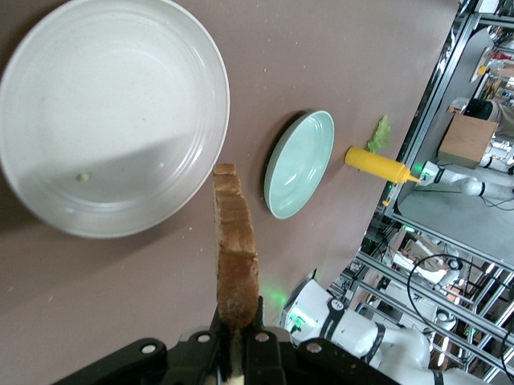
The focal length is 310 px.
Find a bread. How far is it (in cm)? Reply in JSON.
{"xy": [238, 268], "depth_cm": 12.5}
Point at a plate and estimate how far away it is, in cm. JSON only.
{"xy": [299, 160], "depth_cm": 57.1}
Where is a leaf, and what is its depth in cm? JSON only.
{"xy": [379, 140], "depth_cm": 94.8}
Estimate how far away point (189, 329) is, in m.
0.52
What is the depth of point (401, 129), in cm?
122.4
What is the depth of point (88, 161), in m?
0.25
